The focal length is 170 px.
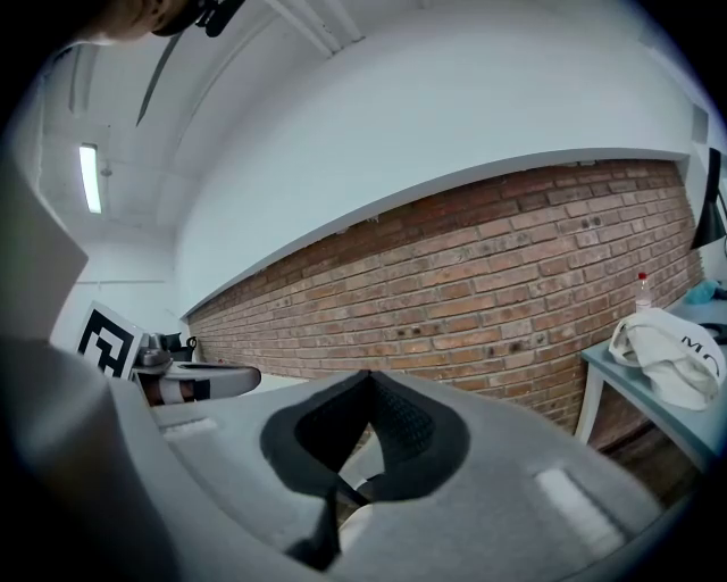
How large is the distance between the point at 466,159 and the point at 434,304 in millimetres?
475

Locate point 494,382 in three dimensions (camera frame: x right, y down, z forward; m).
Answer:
(0.463, 0.344, 0.498)

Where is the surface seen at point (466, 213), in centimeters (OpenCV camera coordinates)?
(34.5, -26.1, 52.7)

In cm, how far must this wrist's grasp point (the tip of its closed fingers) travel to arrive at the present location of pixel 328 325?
71.2

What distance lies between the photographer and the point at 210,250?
0.98 metres

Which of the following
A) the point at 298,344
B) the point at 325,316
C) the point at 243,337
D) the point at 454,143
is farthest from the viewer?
the point at 243,337

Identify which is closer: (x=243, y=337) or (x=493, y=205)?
(x=493, y=205)

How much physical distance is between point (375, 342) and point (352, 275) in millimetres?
294

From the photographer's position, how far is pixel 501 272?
49.0cm

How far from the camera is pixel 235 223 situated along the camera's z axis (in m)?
0.81

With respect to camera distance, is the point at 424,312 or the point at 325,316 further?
the point at 325,316

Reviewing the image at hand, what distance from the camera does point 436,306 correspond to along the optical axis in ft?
1.92

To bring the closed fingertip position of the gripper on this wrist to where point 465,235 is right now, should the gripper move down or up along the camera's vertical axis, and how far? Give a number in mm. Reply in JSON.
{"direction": "up", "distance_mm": 232}

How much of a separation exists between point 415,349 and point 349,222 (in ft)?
1.78

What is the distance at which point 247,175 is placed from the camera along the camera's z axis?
2.493 ft

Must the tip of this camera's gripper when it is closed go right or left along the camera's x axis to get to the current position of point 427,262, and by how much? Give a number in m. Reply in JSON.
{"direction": "right", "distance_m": 0.222}

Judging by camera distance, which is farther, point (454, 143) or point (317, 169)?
point (317, 169)

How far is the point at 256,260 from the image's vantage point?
771mm

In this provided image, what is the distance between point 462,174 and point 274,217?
751 millimetres

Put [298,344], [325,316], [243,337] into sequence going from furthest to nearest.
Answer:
[243,337] > [298,344] > [325,316]

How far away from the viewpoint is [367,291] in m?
0.70

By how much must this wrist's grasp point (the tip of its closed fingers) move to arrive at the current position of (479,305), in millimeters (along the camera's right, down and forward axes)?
(388, 6, 417)

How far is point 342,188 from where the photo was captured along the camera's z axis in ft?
1.81

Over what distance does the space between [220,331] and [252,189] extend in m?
1.40

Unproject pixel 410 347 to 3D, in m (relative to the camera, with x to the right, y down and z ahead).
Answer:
(0.165, 0.227, 0.629)

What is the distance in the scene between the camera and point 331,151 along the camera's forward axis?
0.55 meters

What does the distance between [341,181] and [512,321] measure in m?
0.76
